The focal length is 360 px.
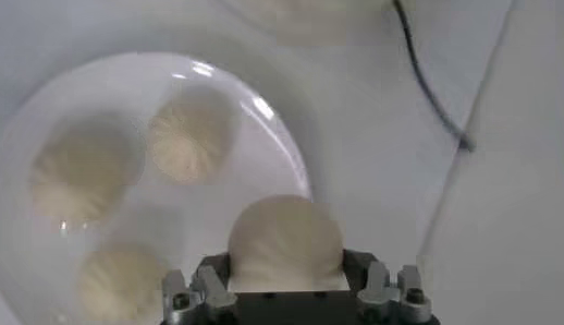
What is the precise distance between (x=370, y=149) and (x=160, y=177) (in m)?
0.254

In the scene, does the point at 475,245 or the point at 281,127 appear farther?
the point at 475,245

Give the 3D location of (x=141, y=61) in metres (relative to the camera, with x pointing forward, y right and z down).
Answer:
(0.354, -0.138, -0.098)

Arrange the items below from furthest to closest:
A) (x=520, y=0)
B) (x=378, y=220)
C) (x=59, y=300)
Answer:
(x=520, y=0) > (x=378, y=220) > (x=59, y=300)

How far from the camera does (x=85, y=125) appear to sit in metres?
0.353

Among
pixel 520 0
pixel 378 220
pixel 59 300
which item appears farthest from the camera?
pixel 520 0

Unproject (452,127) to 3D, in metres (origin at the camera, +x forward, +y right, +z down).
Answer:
(0.486, 0.229, -0.047)

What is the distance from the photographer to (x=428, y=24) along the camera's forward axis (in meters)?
0.484

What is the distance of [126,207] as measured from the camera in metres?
0.366

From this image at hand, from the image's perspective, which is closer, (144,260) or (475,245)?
(144,260)

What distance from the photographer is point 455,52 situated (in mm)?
496

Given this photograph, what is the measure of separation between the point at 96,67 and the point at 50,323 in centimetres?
25.4

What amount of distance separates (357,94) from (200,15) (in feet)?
0.669

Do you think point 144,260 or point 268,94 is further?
point 268,94

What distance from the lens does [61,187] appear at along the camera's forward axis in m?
0.313

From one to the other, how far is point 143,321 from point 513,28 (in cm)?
61.8

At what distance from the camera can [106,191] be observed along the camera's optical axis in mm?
339

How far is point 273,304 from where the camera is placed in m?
0.156

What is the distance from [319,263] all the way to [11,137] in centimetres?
30.1

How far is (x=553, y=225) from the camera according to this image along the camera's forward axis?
541 mm

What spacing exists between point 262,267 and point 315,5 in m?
0.339

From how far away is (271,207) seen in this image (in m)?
0.229

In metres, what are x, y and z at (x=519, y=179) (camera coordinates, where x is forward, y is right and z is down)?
(0.523, 0.348, 0.025)
